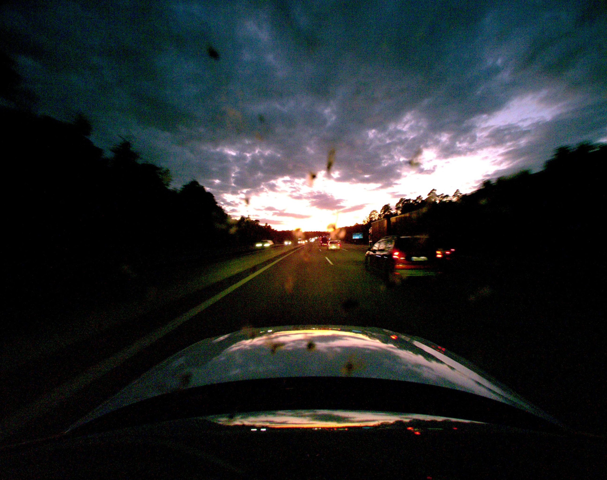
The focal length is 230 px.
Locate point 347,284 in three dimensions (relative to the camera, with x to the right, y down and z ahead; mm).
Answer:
(1381, 1564, 7805)

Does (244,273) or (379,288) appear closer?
(379,288)

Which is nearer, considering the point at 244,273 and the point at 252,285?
the point at 252,285

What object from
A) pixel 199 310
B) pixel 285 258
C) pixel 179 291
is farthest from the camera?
pixel 285 258

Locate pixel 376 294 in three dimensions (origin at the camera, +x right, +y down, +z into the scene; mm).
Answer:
(1919, 1540, 6304)

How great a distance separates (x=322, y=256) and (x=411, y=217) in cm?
890

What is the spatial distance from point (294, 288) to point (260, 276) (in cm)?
312

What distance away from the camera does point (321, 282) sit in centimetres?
844

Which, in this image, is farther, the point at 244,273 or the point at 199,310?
the point at 244,273

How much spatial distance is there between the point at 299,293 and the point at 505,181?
58.3 meters

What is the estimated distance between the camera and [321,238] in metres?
64.9

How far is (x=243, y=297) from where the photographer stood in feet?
20.3

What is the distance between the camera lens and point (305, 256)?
22.9m

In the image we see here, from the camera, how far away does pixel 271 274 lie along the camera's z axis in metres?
10.4

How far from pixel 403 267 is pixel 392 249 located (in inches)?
51.7

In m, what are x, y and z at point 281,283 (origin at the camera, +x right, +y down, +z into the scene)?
(-0.96, 1.60, 8.23)

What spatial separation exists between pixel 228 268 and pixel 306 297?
520cm

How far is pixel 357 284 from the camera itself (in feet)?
25.7

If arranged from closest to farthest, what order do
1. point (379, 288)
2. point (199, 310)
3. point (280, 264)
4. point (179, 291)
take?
point (199, 310) → point (179, 291) → point (379, 288) → point (280, 264)

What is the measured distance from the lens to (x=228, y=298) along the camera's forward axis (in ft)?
20.2

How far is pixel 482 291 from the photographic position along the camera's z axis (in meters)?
6.47

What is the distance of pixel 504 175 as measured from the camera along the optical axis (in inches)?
2037

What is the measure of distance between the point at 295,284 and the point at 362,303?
3.03 metres
